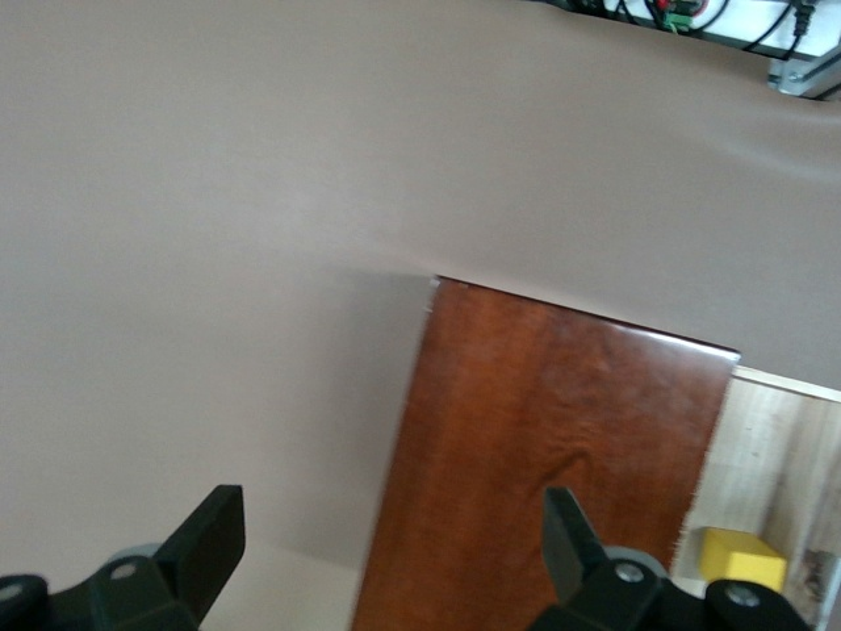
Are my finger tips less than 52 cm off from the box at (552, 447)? yes
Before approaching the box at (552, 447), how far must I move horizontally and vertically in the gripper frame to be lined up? 11.8 cm to the right, then 6.8 cm down
